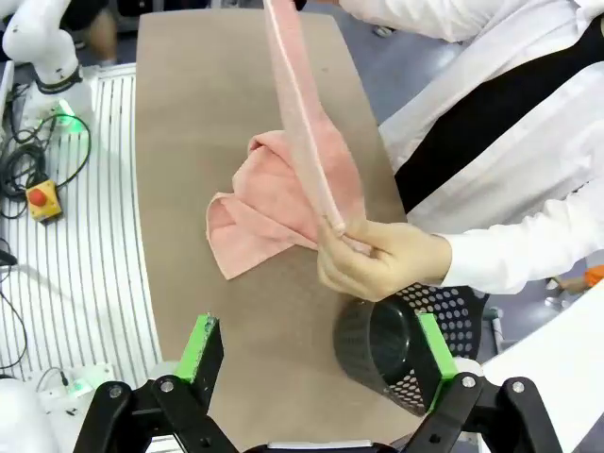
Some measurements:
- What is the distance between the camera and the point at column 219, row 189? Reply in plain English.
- It's 26.8 inches away.
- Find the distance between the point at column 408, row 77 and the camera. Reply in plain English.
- The camera is 89.0 inches from the point at column 408, row 77.
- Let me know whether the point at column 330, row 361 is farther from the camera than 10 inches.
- yes
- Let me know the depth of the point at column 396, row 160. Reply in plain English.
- Somewhere near 31.6 inches.
